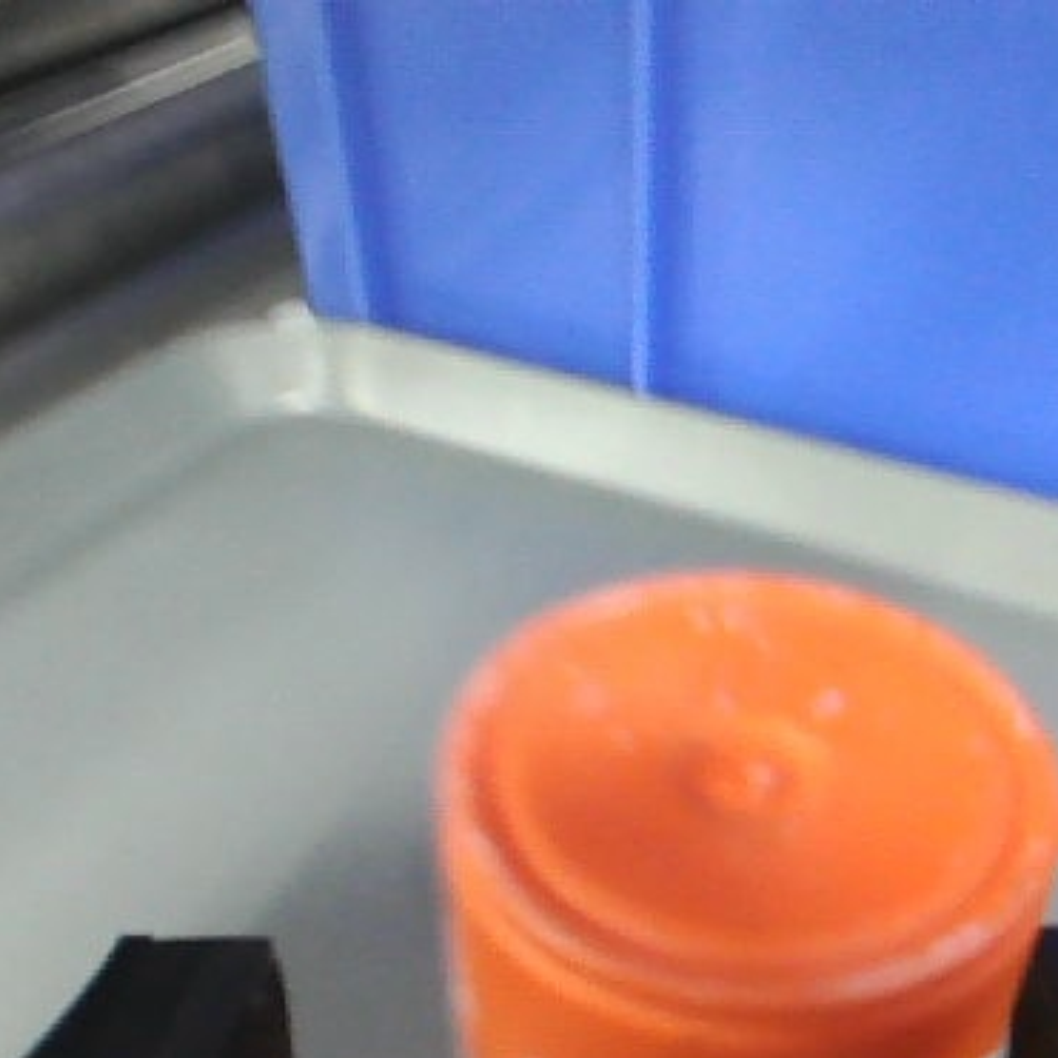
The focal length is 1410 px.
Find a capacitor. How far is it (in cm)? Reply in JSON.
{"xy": [748, 945], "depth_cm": 8.9}
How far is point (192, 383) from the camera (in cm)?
28.1
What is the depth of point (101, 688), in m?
0.224
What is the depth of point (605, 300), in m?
0.268
